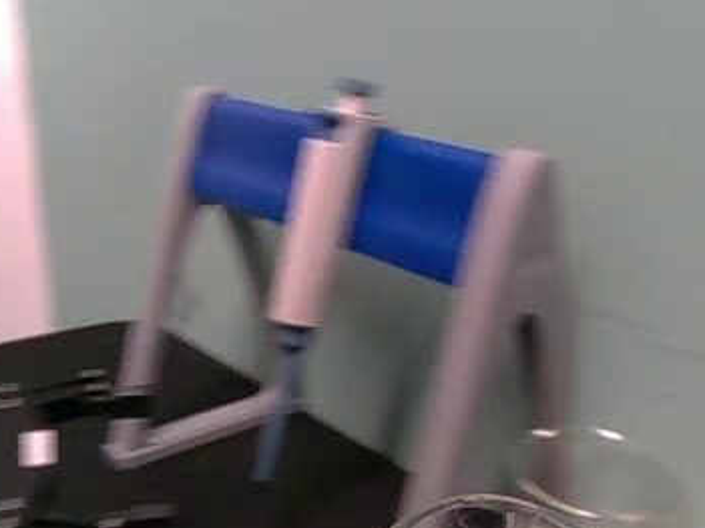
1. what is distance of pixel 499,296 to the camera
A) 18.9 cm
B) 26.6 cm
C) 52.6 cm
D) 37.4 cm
D)
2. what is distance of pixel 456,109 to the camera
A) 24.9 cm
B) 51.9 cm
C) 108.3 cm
B)
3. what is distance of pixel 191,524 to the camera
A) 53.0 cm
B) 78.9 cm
A)
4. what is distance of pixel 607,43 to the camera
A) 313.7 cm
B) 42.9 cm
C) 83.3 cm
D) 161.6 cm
B)
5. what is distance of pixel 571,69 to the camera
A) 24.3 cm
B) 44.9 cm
B)
